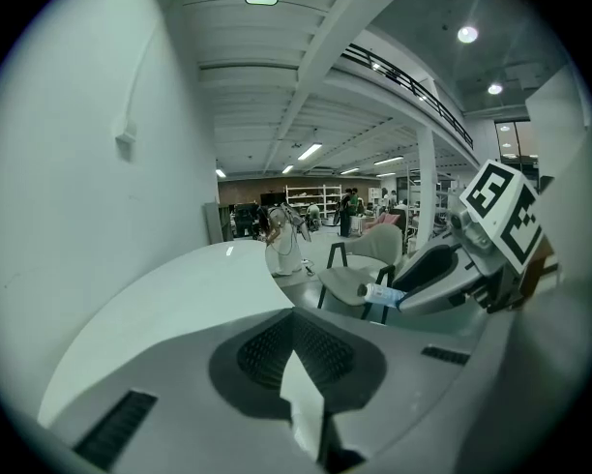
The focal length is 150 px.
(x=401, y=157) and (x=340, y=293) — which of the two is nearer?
(x=340, y=293)

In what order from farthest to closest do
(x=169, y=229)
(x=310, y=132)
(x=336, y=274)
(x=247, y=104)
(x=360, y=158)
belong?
(x=360, y=158) → (x=310, y=132) → (x=247, y=104) → (x=336, y=274) → (x=169, y=229)

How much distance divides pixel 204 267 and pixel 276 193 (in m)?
4.34

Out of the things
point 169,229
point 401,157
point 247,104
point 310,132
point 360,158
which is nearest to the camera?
point 169,229

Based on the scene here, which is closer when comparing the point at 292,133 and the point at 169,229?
the point at 169,229

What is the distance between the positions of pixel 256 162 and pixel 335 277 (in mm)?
4692

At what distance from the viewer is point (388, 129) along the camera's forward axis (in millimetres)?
2444

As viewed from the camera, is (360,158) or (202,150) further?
(360,158)

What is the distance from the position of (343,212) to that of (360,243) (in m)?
3.39

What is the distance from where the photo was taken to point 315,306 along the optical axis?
139.0 cm

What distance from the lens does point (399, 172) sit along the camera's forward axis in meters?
4.38

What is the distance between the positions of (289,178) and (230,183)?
2.01m

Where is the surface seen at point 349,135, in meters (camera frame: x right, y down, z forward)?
(1.420, -2.638, 3.258)

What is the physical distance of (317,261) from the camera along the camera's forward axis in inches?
116.58

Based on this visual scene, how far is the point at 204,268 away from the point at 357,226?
434.7 cm

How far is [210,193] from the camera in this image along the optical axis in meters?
1.65

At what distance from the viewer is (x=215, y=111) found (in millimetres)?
1740

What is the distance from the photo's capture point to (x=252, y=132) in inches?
106.19

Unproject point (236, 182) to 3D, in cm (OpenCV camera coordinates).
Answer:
(-200.3, -185.4, 454.3)

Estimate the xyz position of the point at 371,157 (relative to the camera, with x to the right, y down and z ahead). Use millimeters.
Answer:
(2654, -2764, 4402)

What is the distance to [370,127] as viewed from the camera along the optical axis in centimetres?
273.8

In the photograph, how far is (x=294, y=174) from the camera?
15.455 ft

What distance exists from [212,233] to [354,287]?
4.639ft
